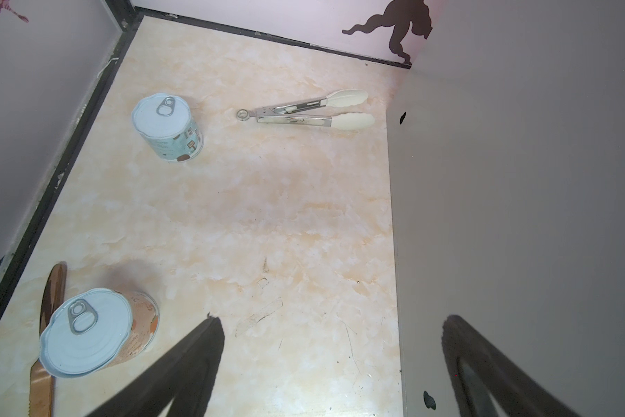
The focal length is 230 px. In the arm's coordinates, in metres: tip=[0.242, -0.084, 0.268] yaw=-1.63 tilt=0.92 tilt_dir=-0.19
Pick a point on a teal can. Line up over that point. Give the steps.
Teal can: pixel (163, 120)
Where the gripper would land: (295, 321)
Offset right in the image ≈ -0.204 m
Offset up in the image ≈ 0.240 m
Image right, in the arm's axes = (cos(yaw), sin(yaw)) = (cos(-1.63), sin(-1.63)) = (-0.059, -0.998)
Image up, in the arm's axes = (-sin(yaw), cos(yaw)) = (0.998, -0.059)
Move = offset right * image right + offset up * image up = -0.204 * (-0.059, -0.998) + 0.240 * (0.998, -0.059) = (0.252, 0.189) m
Target = tip + move = (0.242, -0.084) + (0.252, 0.189) = (0.494, 0.105) m
Length of the move = sqrt(0.252^2 + 0.189^2) = 0.315 m
Lined up before the move (within 0.02 m)? 0.315 >= 0.02, so no
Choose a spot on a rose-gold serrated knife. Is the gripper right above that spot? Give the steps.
Rose-gold serrated knife: pixel (54, 293)
Where the gripper would land: (295, 321)
Offset right in the image ≈ -0.288 m
Offset up in the image ≈ 0.031 m
Image right, in the arm's axes = (cos(yaw), sin(yaw)) = (cos(-1.63), sin(-1.63)) = (-0.059, -0.998)
Image up, in the arm's axes = (-sin(yaw), cos(yaw)) = (0.998, -0.059)
Move = offset right * image right + offset up * image up = -0.288 * (-0.059, -0.998) + 0.031 * (0.998, -0.059) = (0.048, 0.286) m
Target = tip + move = (0.242, -0.084) + (0.048, 0.286) = (0.290, 0.202) m
Length of the move = sqrt(0.048^2 + 0.286^2) = 0.290 m
Lined up (within 0.02 m)? 0.290 >= 0.02, so no
